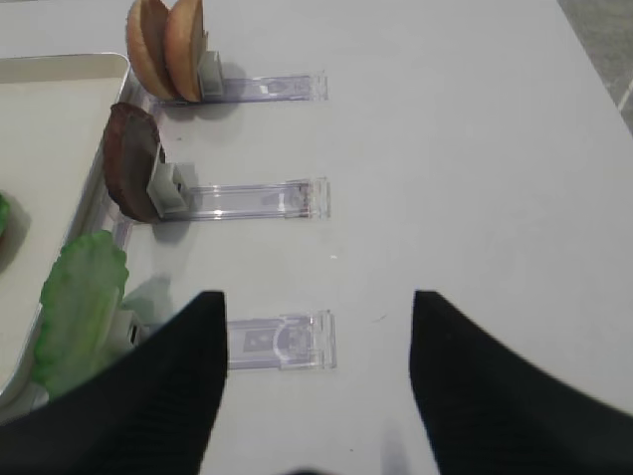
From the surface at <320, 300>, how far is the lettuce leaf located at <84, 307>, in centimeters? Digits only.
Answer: 15.7
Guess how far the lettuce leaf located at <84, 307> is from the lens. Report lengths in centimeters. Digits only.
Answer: 28.0
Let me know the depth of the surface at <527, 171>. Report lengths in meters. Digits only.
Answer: 0.423
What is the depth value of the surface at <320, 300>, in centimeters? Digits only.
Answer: 35.9
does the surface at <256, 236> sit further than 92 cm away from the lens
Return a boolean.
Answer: false
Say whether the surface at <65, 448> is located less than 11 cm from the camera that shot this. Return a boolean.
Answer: true
